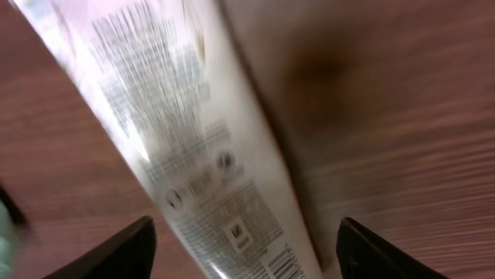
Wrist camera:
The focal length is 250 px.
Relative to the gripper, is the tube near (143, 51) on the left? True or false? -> true
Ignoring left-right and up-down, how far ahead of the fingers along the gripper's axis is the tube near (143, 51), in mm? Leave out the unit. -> 33
